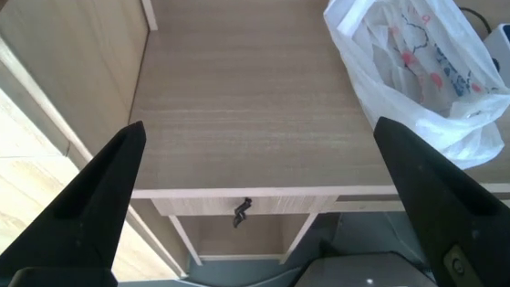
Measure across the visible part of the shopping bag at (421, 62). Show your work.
True span: about 17.9 cm
Endpoints: (359, 98), (475, 32)
Span in pixels = sqrt((475 - 359)^2 + (98 - 32)^2) = 133 px
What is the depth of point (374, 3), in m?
0.535
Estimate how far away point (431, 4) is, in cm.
45.0
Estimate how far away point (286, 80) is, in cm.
50.3
